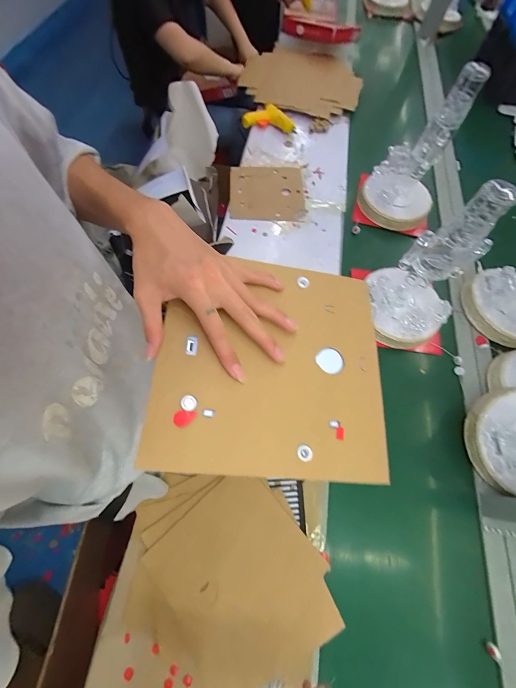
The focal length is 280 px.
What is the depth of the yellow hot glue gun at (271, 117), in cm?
101.6
